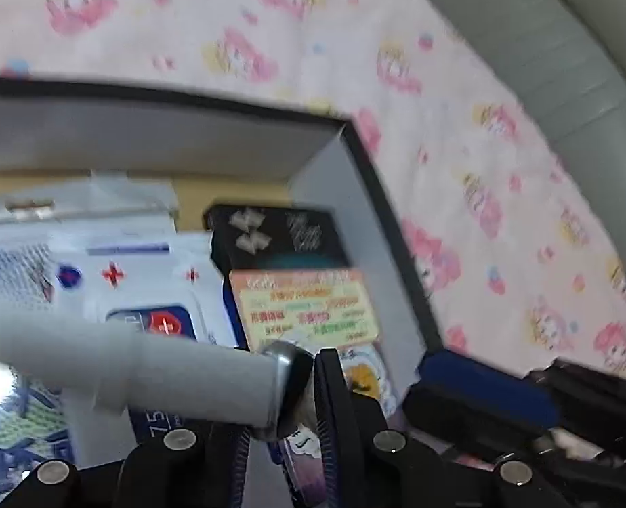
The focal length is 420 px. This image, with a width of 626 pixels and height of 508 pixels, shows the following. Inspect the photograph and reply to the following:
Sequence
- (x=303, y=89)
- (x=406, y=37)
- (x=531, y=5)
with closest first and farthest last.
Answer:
(x=303, y=89), (x=406, y=37), (x=531, y=5)

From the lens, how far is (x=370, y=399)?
93mm

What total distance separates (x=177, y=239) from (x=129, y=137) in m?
0.068

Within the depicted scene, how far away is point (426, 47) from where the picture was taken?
1.830 feet

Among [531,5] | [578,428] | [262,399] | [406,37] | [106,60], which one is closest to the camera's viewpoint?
[262,399]

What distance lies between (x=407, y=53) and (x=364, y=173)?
14.03 inches

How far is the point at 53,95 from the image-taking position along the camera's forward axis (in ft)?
0.525

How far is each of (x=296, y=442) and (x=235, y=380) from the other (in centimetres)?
12.9

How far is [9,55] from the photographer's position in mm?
234

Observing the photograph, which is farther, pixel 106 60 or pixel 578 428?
pixel 106 60

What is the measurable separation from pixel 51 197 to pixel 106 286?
7.4 cm

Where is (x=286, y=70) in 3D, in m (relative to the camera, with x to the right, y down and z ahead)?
(-0.027, -0.203, 0.429)

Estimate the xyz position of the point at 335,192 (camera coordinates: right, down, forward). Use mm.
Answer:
(17, -45, 306)

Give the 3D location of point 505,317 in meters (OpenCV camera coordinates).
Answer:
(0.200, 0.065, 0.397)

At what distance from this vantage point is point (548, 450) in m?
0.102

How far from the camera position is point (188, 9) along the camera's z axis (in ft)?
1.261

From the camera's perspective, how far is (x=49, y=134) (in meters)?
0.181

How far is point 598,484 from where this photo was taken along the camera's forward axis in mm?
84

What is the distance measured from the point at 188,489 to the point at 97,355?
0.036 m

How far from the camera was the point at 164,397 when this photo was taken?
8.8 centimetres

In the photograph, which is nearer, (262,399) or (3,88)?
(262,399)
